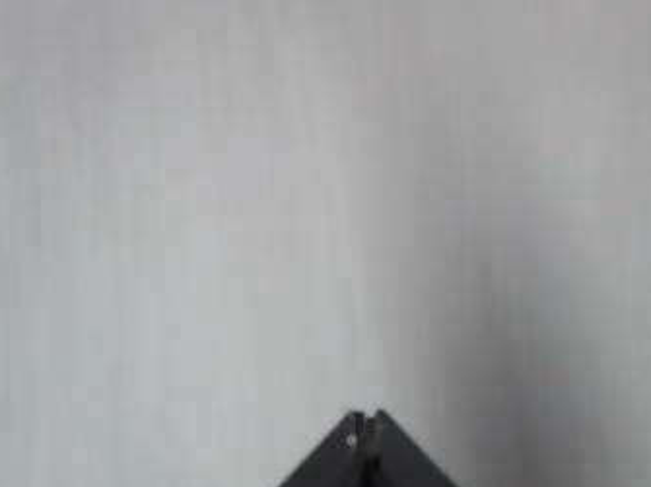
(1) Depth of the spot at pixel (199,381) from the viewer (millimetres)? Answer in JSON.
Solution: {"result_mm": 485}
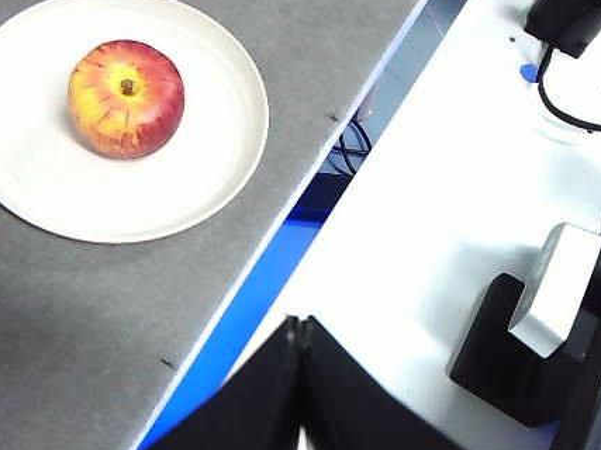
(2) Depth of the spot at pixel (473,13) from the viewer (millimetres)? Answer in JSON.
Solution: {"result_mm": 557}
